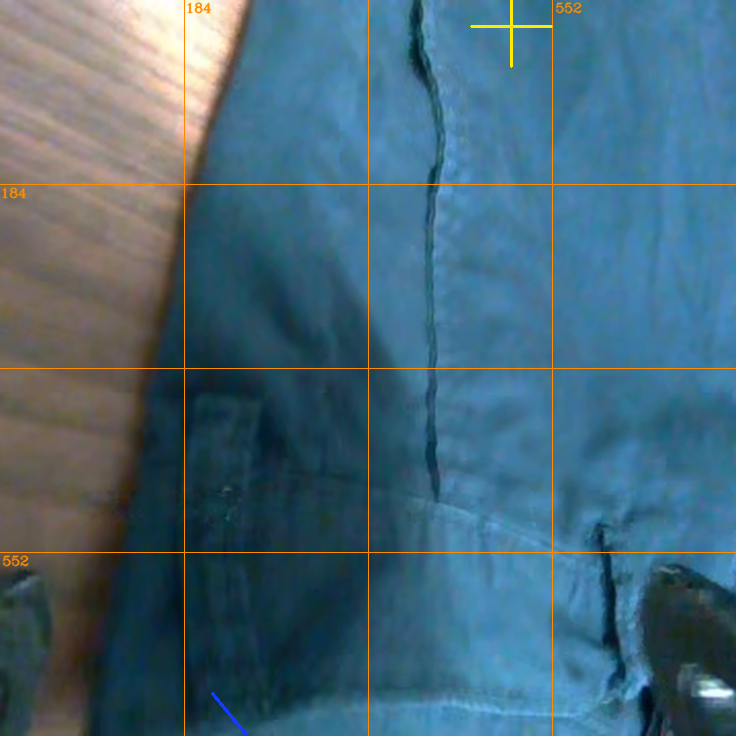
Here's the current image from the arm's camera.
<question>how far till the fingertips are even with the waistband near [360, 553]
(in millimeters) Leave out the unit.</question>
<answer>44</answer>
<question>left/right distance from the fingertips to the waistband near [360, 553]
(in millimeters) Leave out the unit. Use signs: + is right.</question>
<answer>5</answer>
